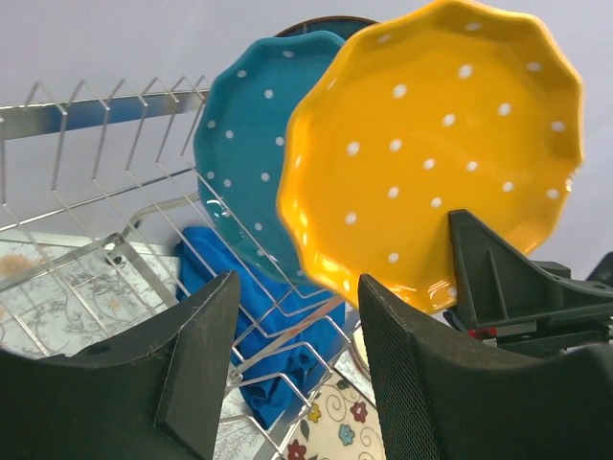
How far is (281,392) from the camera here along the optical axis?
2.018ft

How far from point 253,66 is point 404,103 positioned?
121 mm

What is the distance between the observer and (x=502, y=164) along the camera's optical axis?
246mm

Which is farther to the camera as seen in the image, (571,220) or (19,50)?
(571,220)

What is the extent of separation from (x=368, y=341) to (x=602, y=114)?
89.2 centimetres

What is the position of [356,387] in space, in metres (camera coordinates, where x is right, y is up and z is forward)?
(0.114, -0.303, 0.736)

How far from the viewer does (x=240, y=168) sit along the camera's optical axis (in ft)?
1.054

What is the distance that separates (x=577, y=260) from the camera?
78.7 cm

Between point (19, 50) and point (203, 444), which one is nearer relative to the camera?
point (203, 444)

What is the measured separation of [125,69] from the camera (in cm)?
40.8

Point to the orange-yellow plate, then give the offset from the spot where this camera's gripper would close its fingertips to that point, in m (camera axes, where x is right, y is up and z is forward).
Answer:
(431, 154), offset (0.086, 0.068, 0.089)

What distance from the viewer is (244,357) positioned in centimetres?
60.2

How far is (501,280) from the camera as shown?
0.827 feet

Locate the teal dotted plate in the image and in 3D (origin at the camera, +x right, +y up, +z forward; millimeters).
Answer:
(244,163), at (-46, 59, 318)

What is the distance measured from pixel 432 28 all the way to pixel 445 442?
0.205m

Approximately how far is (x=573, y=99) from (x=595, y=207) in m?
0.722

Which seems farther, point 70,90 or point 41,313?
point 41,313

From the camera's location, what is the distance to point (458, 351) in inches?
2.84

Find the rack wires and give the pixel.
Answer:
[97,154]

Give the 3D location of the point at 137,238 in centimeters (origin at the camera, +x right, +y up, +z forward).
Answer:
(-27.2, -0.8, 63.0)
